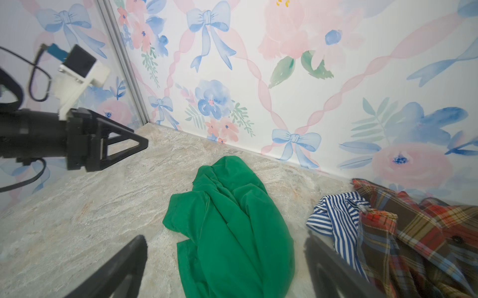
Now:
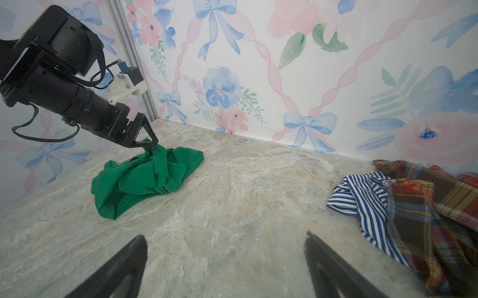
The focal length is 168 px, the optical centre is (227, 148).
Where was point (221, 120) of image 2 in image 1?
[212, 129]
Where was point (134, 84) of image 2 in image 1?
moved
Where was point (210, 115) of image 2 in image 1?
[202, 124]
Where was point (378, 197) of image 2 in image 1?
[351, 220]
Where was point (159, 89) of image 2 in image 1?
[151, 94]
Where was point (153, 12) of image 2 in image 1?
[145, 19]
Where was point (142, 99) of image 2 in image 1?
[133, 102]
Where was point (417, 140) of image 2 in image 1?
[391, 164]
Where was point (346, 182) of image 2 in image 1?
[325, 203]
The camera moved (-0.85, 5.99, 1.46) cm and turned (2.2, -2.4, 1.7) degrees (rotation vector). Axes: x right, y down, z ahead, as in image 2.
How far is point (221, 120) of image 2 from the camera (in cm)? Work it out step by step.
Match in image 1: (212, 129)
Lens distortion: small
Corrected for the turn = (212, 129) rotated by (-2.2, 2.4, -1.7) degrees = (219, 136)
Disparity in y = 136 - 120 = 16 px
Pixels from centre = 136 - 148 = -12 px
Depth = (focal length · move down - pixels from centre · move ahead) / disparity = (168 · 5.99 - (-12) · 1.46) / 16 = (1006.32 - (-17.52)) / 16 = 1023.84 / 16 = 64.0 cm
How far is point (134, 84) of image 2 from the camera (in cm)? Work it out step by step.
Match in image 1: it moved, so can't triangulate
Estimated depth ≈ 33.7 cm
